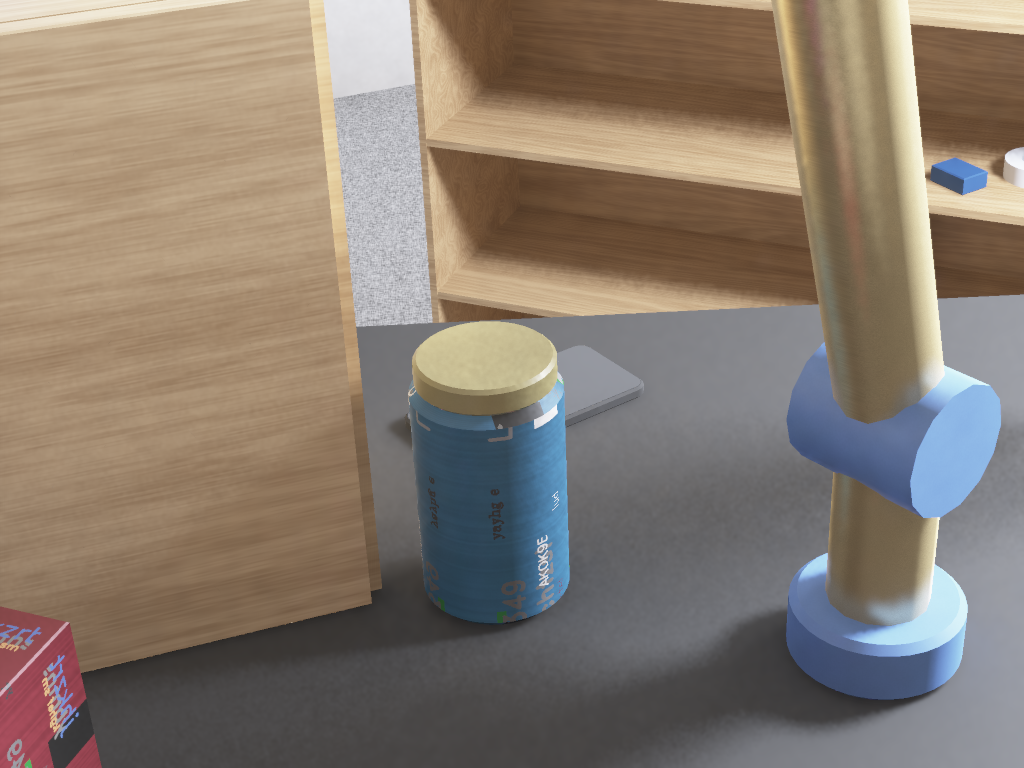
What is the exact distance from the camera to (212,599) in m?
0.878

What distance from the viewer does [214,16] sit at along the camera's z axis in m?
0.732

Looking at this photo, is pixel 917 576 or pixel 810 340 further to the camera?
pixel 810 340

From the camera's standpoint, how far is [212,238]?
78.1 cm

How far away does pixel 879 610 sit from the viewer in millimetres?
826

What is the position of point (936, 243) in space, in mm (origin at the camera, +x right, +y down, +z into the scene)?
(482, -160, 1925)

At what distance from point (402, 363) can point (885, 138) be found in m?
0.527

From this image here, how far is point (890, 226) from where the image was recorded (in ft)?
2.283

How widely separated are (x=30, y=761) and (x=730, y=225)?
1496 millimetres

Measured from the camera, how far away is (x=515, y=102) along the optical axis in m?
1.920

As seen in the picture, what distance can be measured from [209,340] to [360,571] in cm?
16.6

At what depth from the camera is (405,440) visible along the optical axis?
1.057m

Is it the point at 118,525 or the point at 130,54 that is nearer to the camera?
the point at 130,54

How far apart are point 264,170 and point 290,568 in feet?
0.733

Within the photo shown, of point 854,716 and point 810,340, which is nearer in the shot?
point 854,716

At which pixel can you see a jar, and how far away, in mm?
(490, 471), 841 mm

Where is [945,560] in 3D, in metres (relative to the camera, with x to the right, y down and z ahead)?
(0.238, 0.097, 0.930)

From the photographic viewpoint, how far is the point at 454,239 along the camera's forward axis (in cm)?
195.4
